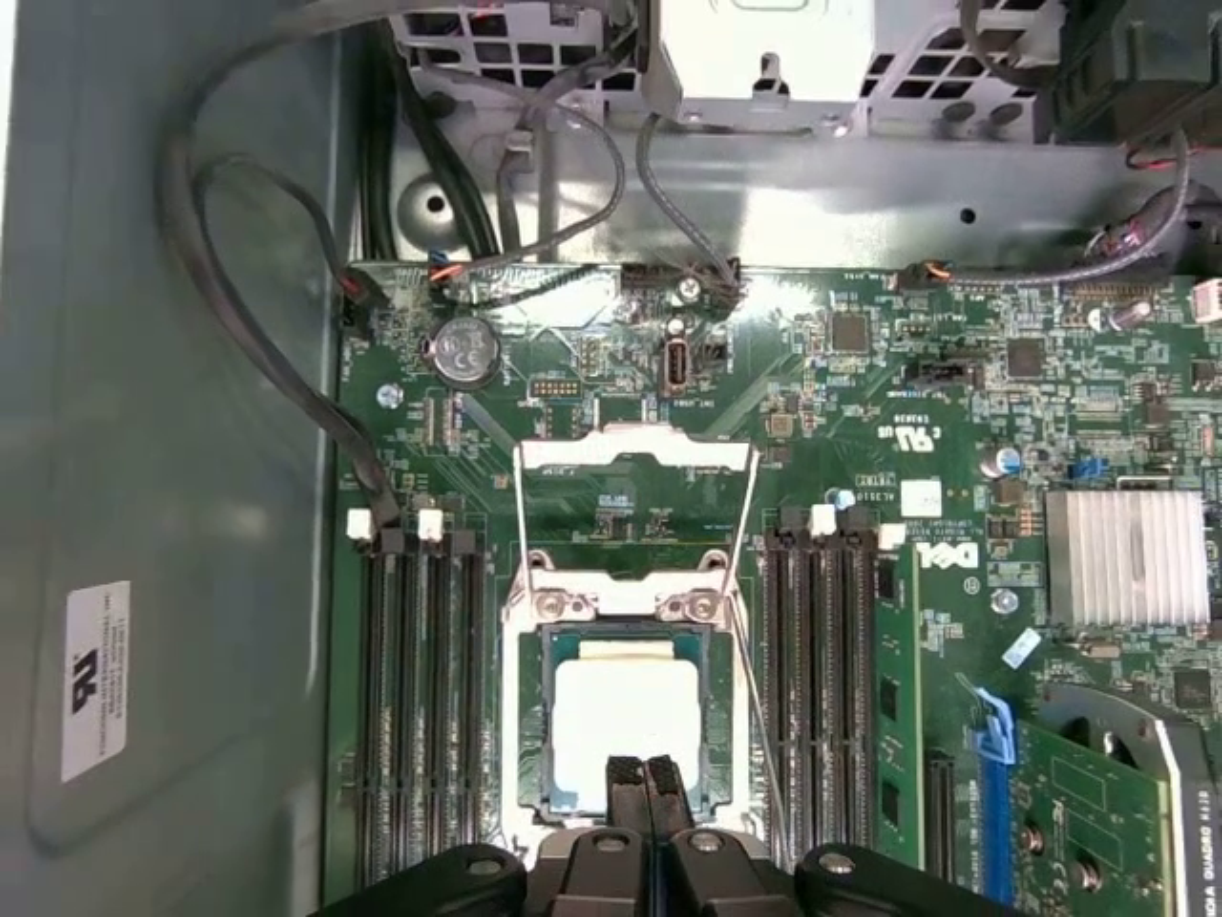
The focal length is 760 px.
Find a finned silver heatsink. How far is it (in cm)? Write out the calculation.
Pixel: (1127, 549)
Edges: (1127, 491), (1127, 625)
Apparent size = 625 - 491 = 134 px
Real size ~ 4.1 cm
Depth = focal length * real size / apparent size = 760 * 4.1 / 134 = 23.3 cm
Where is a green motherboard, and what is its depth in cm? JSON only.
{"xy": [951, 491], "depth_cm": 24.0}
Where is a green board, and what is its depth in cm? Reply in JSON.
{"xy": [799, 373], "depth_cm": 24.2}
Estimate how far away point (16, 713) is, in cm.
10.7
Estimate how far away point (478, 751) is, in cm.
22.7
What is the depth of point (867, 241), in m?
0.260
